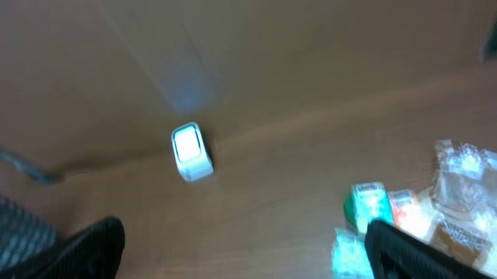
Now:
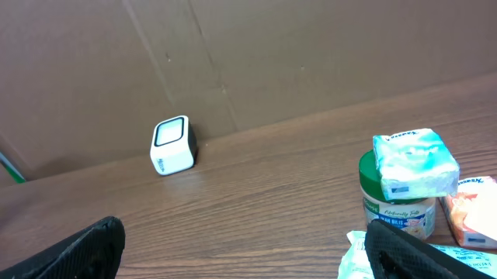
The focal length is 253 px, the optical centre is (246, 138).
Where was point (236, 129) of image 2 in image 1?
[238, 128]
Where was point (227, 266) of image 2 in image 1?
[265, 259]
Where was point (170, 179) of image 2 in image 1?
[197, 186]
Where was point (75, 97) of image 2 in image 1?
[87, 116]
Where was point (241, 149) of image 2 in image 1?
[249, 153]
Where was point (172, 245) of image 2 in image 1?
[223, 245]
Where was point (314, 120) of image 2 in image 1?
[303, 123]
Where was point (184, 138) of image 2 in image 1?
[203, 152]
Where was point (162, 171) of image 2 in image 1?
[189, 179]
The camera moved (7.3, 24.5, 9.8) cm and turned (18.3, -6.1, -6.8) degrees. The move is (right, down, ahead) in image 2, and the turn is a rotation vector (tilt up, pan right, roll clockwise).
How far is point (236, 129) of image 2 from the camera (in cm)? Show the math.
In image 1: (238, 128)
Lens distortion: small
Corrected for the turn = (238, 128) rotated by (-18.3, 6.1, 6.8) degrees = (262, 211)
Parallax in y = 211 − 129 = 82 px
Pixels from centre = 211 − 138 = 73 px
Depth = (focal length × move down − pixels from centre × move ahead) ÷ parallax = (253 × 24.5 − 73 × 9.8) ÷ 82 = (6198.5 − 715.4) ÷ 82 = 5483.1 ÷ 82 = 66.9 cm
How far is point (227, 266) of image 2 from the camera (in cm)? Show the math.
In image 1: (265, 259)
Lens distortion: small
Corrected for the turn = (265, 259) rotated by (-18.3, 6.1, 6.8) degrees = (277, 387)
Parallax in y = 387 − 266 = 121 px
Pixels from centre = 387 − 138 = 249 px
Depth = (focal length × move down − pixels from centre × move ahead) ÷ parallax = (253 × 24.5 − 249 × 9.8) ÷ 121 = (6198.5 − 2440.2) ÷ 121 = 3758.3 ÷ 121 = 31.1 cm
